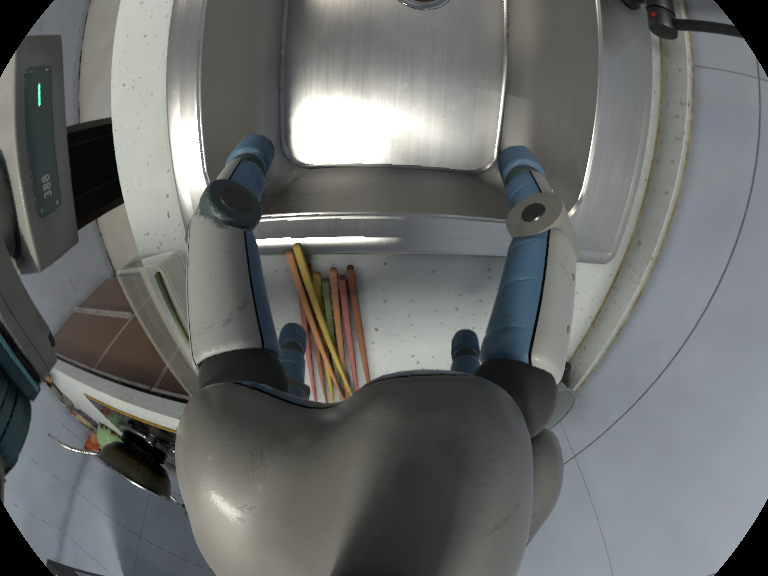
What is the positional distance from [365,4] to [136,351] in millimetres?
1115

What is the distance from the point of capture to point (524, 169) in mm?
91

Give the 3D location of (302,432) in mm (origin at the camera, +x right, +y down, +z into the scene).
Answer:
(-14, 24, 38)

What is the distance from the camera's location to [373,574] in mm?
18

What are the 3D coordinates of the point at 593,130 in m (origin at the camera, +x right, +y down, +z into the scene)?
(0.206, -0.155, 0.168)

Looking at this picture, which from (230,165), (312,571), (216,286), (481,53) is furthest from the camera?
(481,53)

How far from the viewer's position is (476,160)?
0.363 m

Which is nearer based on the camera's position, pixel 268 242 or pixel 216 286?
pixel 216 286

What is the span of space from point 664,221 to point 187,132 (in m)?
0.504

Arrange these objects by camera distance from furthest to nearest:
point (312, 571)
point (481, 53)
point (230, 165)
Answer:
point (481, 53), point (230, 165), point (312, 571)

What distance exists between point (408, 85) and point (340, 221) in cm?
25.5

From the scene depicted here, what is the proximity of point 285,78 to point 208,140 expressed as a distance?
0.201 m

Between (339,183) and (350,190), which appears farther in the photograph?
(339,183)

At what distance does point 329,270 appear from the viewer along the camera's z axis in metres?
0.238

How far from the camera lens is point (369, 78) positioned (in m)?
0.289

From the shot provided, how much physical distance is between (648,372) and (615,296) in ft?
0.389

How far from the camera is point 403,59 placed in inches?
10.75

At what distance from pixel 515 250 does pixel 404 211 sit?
163 mm

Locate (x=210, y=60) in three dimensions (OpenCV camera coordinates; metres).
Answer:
(-0.152, -0.199, 0.133)

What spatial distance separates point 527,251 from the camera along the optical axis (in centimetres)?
6.4

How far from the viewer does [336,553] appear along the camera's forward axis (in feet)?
0.066

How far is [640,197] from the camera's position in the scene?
20.3cm

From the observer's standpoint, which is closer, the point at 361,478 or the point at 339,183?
the point at 361,478
